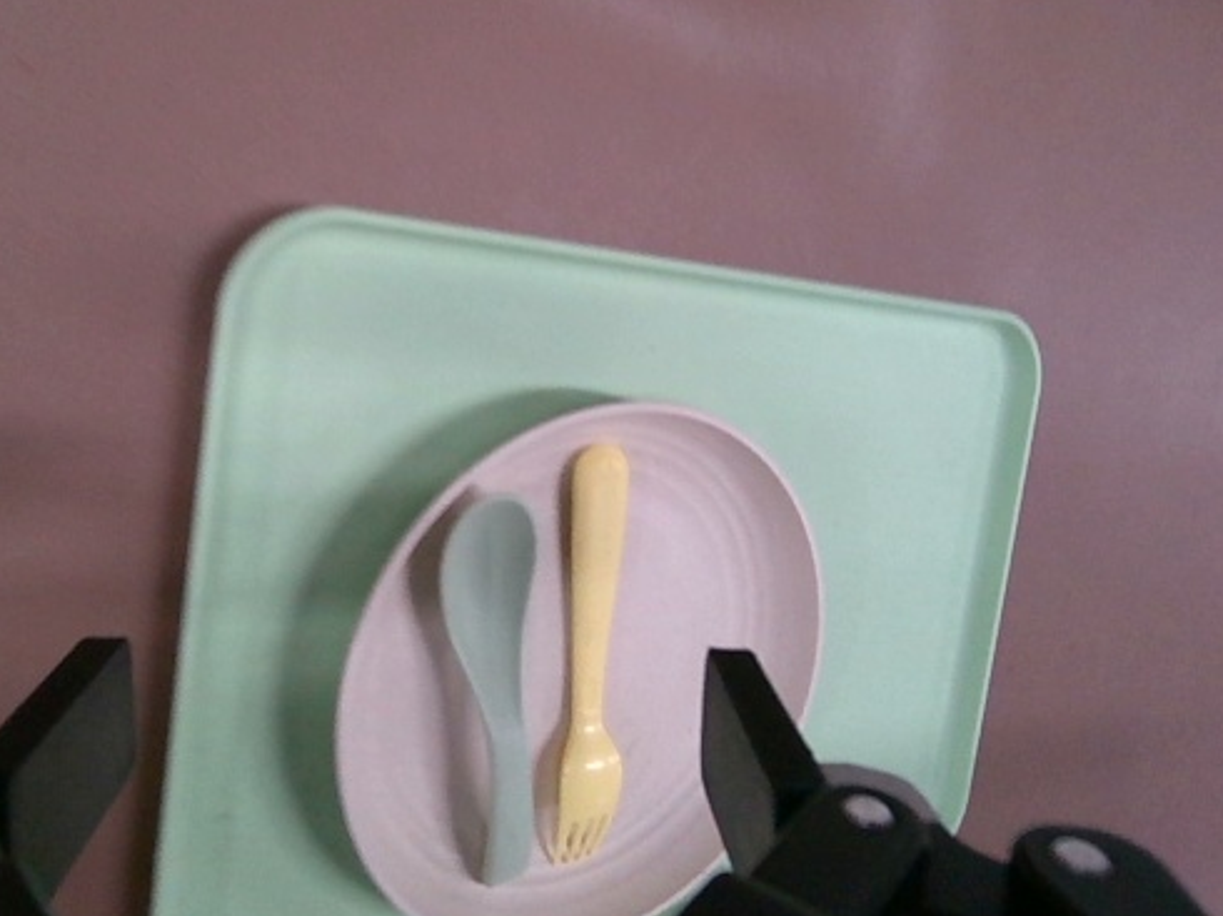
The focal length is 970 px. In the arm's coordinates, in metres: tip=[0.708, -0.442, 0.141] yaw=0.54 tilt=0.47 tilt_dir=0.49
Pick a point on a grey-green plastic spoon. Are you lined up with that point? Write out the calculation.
Grey-green plastic spoon: pixel (495, 675)
Where the gripper would land: (232, 503)
Error right in the picture ≈ 0.082 m
Error up in the picture ≈ -0.069 m
Picture right, in the arm's axes = (cos(yaw), sin(yaw)) = (cos(0.54), sin(0.54)) = (0.858, 0.514)
Picture up, in the arm's axes = (-sin(yaw), cos(yaw)) = (-0.514, 0.858)
Move = error right * picture right + error up * picture up = 0.082 * (0.858, 0.514) + (-0.069) * (-0.514, 0.858) = (0.106, -0.017) m
New position = tip + move = (0.708, -0.442) + (0.106, -0.017) = (0.814, -0.459) m
Distance to move = sqrt(0.106^2 + (-0.017)^2) = 0.107 m
Lined up (within 0.02 m)? 0.107 >= 0.02, so no
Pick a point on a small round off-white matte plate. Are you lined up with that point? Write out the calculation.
Small round off-white matte plate: pixel (722, 577)
Where the gripper would land: (232, 503)
Error right in the picture ≈ 0.175 m
Error up in the picture ≈ -0.051 m
Picture right, in the arm's axes = (cos(yaw), sin(yaw)) = (cos(0.54), sin(0.54)) = (0.858, 0.514)
Picture up, in the arm's axes = (-sin(yaw), cos(yaw)) = (-0.514, 0.858)
Move = error right * picture right + error up * picture up = 0.175 * (0.858, 0.514) + (-0.051) * (-0.514, 0.858) = (0.176, 0.046) m
New position = tip + move = (0.708, -0.442) + (0.176, 0.046) = (0.884, -0.396) m
Distance to move = sqrt(0.176^2 + 0.046^2) = 0.182 m
Lined up (within 0.02 m)? 0.182 >= 0.02, so no
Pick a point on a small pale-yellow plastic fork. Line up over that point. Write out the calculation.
Small pale-yellow plastic fork: pixel (590, 652)
Where the gripper would land: (232, 503)
Error right in the picture ≈ 0.115 m
Error up in the picture ≈ -0.065 m
Picture right, in the arm's axes = (cos(yaw), sin(yaw)) = (cos(0.54), sin(0.54)) = (0.858, 0.514)
Picture up, in the arm's axes = (-sin(yaw), cos(yaw)) = (-0.514, 0.858)
Move = error right * picture right + error up * picture up = 0.115 * (0.858, 0.514) + (-0.065) * (-0.514, 0.858) = (0.132, 0.003) m
New position = tip + move = (0.708, -0.442) + (0.132, 0.003) = (0.840, -0.439) m
Distance to move = sqrt(0.132^2 + 0.003^2) = 0.132 m
Lined up before moving (within 0.02 m)? 0.132 >= 0.02, so no
